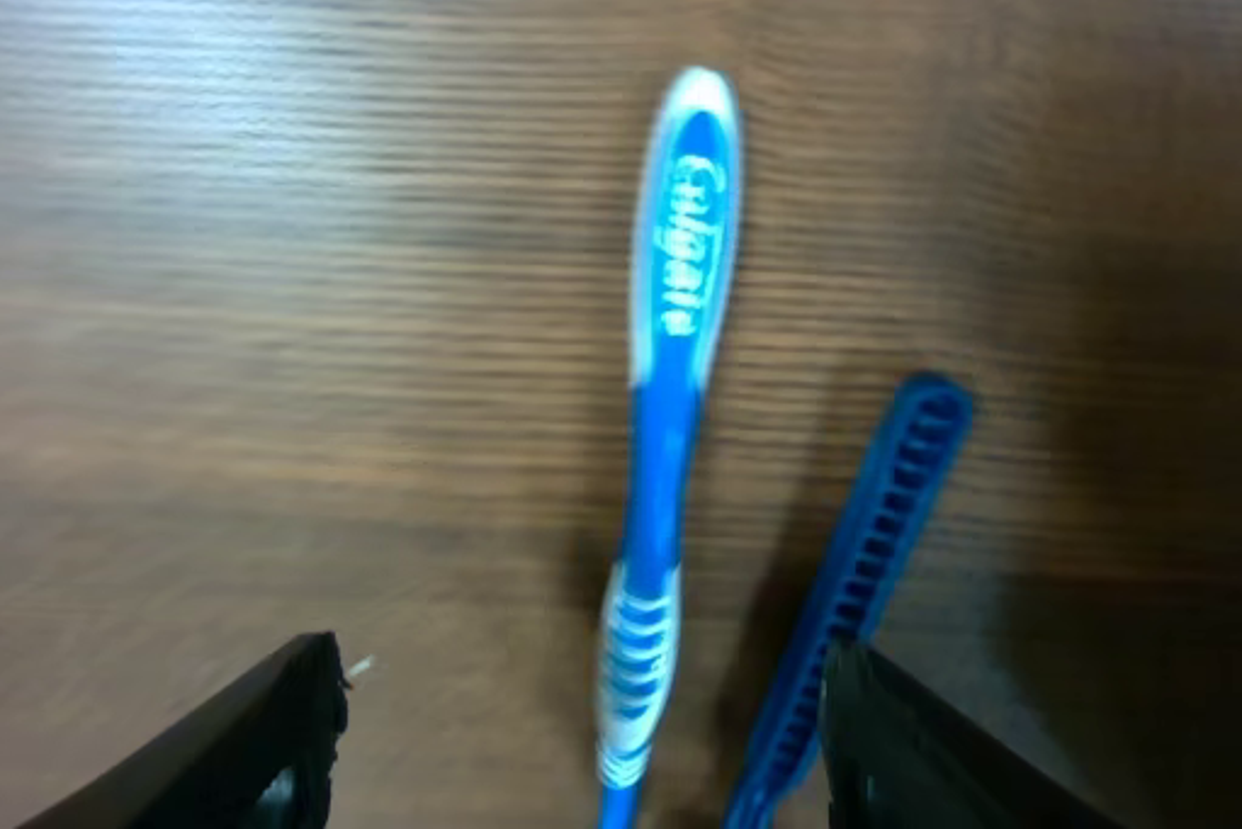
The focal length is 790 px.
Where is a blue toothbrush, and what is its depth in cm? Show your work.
Location: (915, 443)
Opposite edges: (811, 592), (875, 621)
Apparent size = √((875 − 811)² + (621 − 592)²) = 70 px
Actual size ≈ 1.2 cm
Depth = focal length × actual size ÷ apparent size = 790 × 1.2 ÷ 70 = 13.5 cm
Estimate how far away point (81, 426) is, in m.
0.147
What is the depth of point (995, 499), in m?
0.144
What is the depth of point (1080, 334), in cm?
13.4
